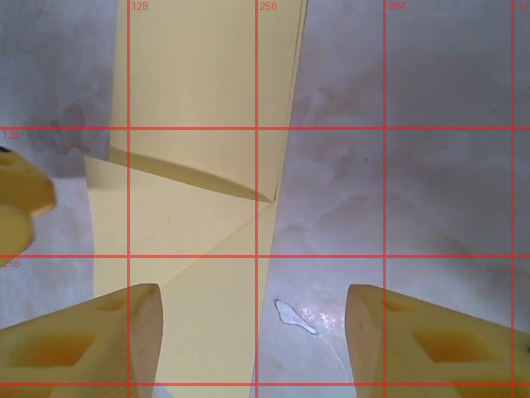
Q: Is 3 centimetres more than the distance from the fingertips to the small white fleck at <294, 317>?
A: no
